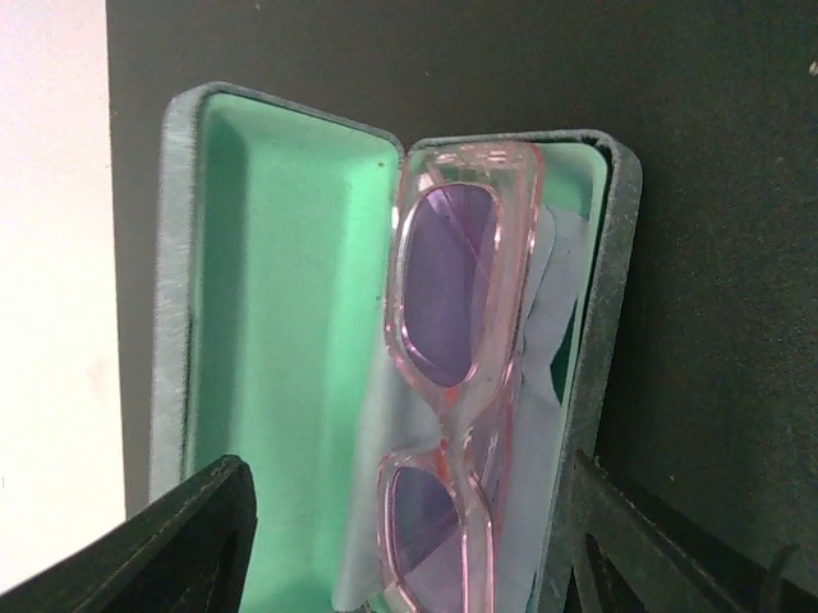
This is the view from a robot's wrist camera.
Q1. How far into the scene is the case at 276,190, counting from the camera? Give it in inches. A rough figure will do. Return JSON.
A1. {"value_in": 5}

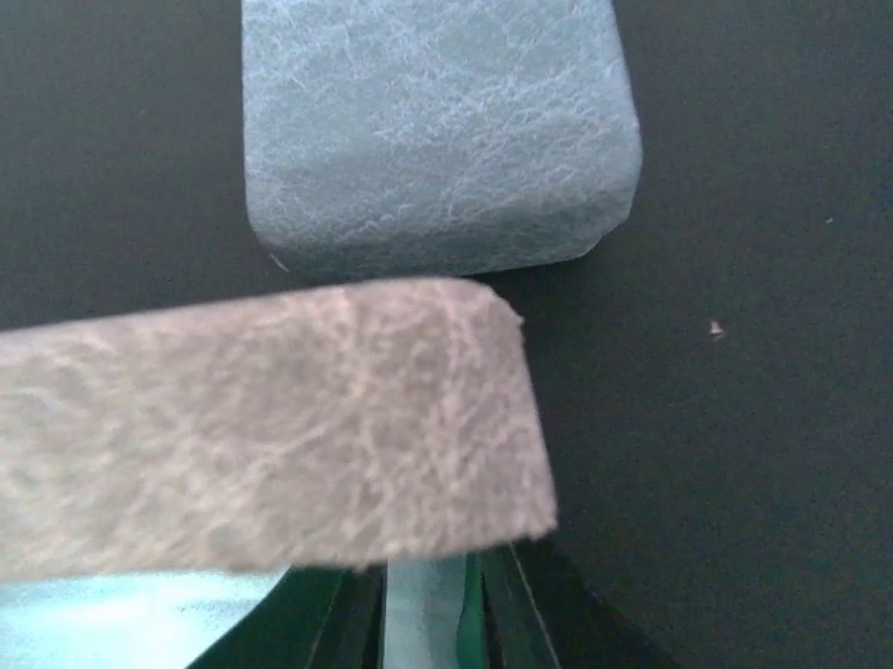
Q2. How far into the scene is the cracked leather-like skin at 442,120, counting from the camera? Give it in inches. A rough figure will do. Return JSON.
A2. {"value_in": 4}

